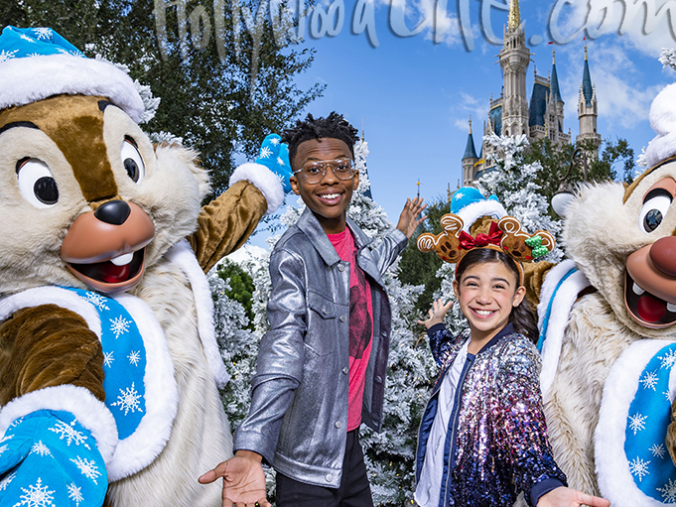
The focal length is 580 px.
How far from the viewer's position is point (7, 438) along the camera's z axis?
1909 millimetres

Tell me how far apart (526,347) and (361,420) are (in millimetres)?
829

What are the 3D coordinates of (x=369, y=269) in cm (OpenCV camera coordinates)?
(15, 7, 271)

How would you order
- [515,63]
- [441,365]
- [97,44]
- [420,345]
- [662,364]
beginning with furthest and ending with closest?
[515,63]
[97,44]
[420,345]
[441,365]
[662,364]

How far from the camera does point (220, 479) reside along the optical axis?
2553 mm

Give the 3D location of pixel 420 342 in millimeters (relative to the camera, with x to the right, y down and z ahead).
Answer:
(677, 727, 4713)

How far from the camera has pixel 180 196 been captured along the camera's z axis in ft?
8.85

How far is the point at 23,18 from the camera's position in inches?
299

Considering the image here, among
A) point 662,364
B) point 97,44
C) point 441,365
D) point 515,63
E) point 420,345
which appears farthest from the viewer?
point 515,63

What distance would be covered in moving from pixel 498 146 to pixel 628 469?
2.87 metres

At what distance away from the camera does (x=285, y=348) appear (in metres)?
2.31

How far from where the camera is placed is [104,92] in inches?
112

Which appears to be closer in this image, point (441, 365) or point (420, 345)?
point (441, 365)

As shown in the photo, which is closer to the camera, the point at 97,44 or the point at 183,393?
the point at 183,393

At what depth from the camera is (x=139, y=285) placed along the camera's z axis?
272cm

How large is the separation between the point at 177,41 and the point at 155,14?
1.34ft

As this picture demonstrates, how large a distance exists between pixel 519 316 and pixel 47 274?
2012 millimetres

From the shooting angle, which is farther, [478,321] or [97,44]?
[97,44]

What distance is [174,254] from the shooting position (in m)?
2.91

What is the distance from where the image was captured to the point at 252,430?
2.16 m

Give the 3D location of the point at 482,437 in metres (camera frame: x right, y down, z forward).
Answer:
(0.56, 0.71, 2.22)

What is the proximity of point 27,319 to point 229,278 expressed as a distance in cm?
1138

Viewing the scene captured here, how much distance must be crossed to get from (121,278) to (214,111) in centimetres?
576
